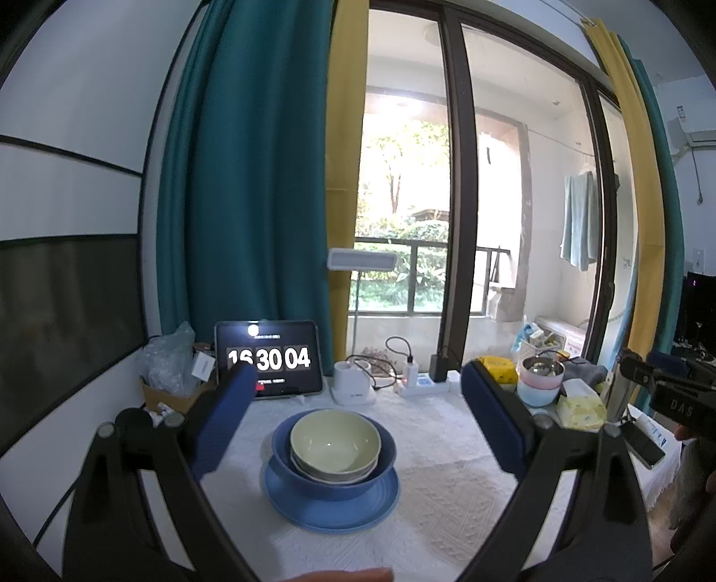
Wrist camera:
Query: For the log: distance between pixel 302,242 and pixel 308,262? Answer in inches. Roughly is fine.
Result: 2 inches
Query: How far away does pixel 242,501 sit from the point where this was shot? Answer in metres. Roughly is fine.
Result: 0.28 metres
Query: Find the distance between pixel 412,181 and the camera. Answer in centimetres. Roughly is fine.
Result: 129 centimetres
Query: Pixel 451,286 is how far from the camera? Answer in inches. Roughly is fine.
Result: 31 inches
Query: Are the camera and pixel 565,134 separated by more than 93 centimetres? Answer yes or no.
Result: Yes
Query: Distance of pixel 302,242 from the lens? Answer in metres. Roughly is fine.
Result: 0.59 metres
